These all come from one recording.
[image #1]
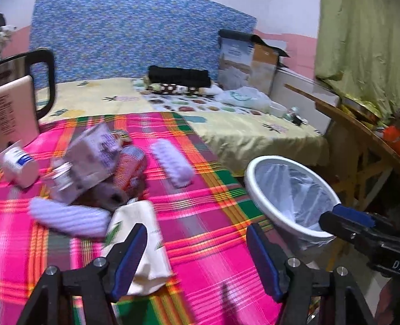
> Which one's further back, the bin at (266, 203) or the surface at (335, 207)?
The bin at (266, 203)
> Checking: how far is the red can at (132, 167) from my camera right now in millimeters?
217 mm
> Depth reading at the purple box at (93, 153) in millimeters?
156 mm
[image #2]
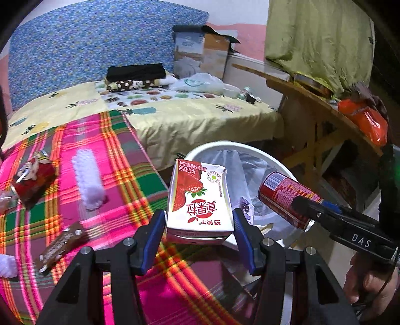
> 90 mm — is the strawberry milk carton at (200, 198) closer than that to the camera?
No
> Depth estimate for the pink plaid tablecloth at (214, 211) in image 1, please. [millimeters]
241 mm
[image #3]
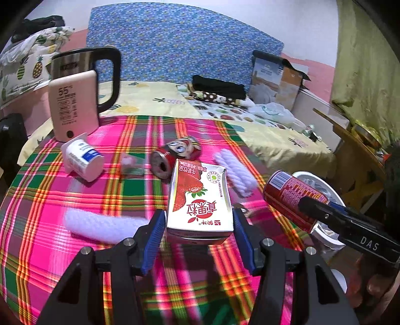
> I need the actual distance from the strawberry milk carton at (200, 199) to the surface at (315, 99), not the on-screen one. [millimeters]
1499 mm
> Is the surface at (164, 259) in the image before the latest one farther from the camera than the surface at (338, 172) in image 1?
No
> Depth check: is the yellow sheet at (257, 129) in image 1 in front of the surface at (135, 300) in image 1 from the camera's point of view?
No
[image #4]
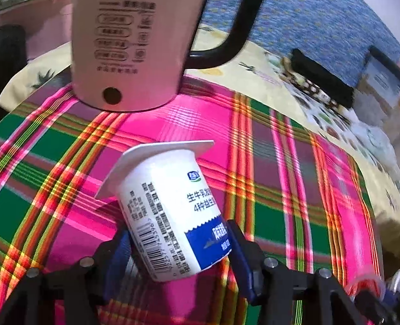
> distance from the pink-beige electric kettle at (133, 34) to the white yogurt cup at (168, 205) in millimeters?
133 mm
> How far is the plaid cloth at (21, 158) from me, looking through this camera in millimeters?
111 mm
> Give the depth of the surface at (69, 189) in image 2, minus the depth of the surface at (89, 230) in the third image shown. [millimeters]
38 mm
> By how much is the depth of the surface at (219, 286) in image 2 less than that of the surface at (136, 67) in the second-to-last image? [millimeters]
890 mm
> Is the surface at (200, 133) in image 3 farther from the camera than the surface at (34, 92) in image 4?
Yes
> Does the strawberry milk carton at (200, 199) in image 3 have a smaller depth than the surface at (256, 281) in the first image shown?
Yes
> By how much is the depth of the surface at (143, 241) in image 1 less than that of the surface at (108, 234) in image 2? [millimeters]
43 mm
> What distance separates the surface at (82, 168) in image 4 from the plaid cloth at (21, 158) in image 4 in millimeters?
60 mm
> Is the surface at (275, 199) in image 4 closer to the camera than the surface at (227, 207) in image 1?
Yes
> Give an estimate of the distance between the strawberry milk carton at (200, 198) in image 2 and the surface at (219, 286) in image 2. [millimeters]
100 mm
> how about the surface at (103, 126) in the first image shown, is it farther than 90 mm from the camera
Yes
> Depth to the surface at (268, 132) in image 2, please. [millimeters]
897 mm
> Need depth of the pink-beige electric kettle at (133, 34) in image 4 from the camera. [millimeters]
124 mm
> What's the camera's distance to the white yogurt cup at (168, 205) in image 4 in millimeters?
81 mm
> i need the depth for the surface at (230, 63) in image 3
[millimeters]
1168 mm
